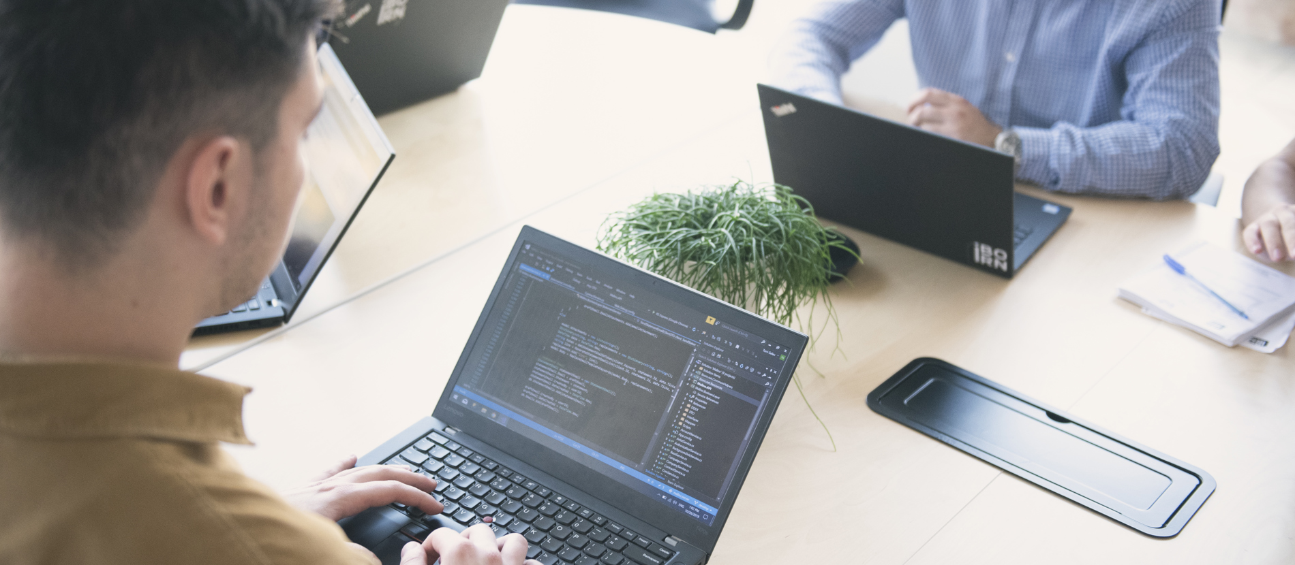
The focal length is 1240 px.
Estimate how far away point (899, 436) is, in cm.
134.0
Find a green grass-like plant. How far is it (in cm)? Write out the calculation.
Location: (736, 250)
Endpoints: (614, 214), (827, 283)
Size in pixels = √((827 − 614)² + (283 − 214)²) = 224 px
Actual size ≈ 24.8 cm
Depth = focal length × actual size ÷ size in pixels = 1240 × 24.8 ÷ 224 = 137.3 cm
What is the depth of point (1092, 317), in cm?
151.7
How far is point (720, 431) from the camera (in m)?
1.17
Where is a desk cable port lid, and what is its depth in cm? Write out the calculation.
Location: (1044, 446)
Endpoints: (886, 382), (1197, 508)
Size in pixels = √((1197 − 886)² + (508 − 382)²) = 336 px
Actual size ≈ 35.7 cm
Depth = focal length × actual size ÷ size in pixels = 1240 × 35.7 ÷ 336 = 131.8 cm
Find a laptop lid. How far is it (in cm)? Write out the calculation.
Location: (621, 384)
Endpoints: (478, 325), (758, 441)
Size in pixels = √((758 − 478)² + (441 − 325)²) = 303 px
Actual size ≈ 29.9 cm
Depth = focal length × actual size ÷ size in pixels = 1240 × 29.9 ÷ 303 = 122.4 cm
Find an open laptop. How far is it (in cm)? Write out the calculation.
Location: (906, 182)
Endpoints: (765, 126), (1045, 239)
Size in pixels = √((1045 − 765)² + (239 − 126)²) = 302 px
Actual size ≈ 38.4 cm
Depth = focal length × actual size ÷ size in pixels = 1240 × 38.4 ÷ 302 = 157.7 cm
